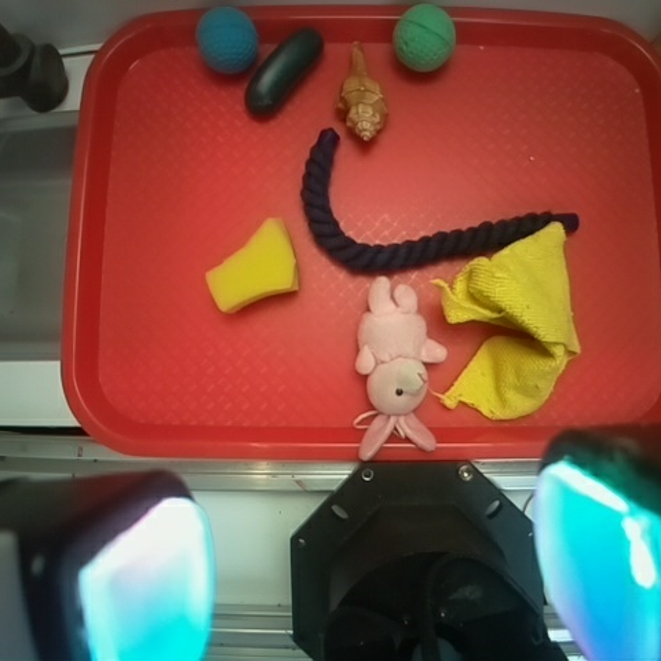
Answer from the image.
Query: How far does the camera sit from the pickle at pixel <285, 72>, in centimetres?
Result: Estimated at 28.7 cm.
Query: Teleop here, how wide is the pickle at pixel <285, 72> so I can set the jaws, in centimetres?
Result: About 2.6 cm, judging by the image.
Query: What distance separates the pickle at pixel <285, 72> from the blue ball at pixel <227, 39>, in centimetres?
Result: Approximately 4.0 cm.
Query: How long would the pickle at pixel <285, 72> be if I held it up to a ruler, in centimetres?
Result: About 7.0 cm.
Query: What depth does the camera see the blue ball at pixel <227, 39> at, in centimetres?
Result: I'd estimate 27.3 cm.
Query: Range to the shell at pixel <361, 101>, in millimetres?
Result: 277 mm, roughly.
